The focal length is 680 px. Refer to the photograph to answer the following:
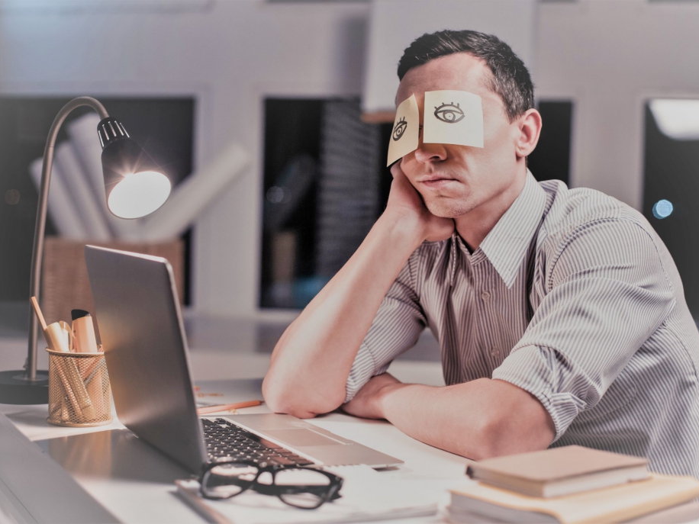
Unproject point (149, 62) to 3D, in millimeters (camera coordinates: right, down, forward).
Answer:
(-1218, -1216, 4147)

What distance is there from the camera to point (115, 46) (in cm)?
416

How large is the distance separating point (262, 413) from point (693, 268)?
339cm

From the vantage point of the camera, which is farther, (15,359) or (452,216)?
(15,359)

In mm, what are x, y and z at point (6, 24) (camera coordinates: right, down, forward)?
(-2132, -1475, 4228)

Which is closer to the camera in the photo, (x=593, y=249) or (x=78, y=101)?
(x=593, y=249)

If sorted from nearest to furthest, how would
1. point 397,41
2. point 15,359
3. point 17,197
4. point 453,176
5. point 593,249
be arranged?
point 593,249, point 453,176, point 15,359, point 397,41, point 17,197

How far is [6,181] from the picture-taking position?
14.1 feet

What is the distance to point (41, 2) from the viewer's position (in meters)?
4.16

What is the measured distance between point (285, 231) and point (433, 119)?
3.08 m

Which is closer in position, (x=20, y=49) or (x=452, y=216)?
(x=452, y=216)

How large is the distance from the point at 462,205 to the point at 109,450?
69 cm

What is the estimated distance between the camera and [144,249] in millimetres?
3203

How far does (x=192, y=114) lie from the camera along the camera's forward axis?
4.16 meters

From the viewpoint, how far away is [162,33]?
4.12 meters

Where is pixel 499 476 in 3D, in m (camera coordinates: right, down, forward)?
(0.14, 0.20, 0.62)

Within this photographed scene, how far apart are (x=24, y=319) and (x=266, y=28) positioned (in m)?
2.18

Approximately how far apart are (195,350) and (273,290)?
141 centimetres

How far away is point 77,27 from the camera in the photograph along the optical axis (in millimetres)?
4181

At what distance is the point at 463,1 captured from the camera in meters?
3.27

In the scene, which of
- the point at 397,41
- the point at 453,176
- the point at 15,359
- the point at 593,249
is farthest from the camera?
the point at 397,41

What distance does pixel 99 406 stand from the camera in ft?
3.24

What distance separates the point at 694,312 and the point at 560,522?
3.73m
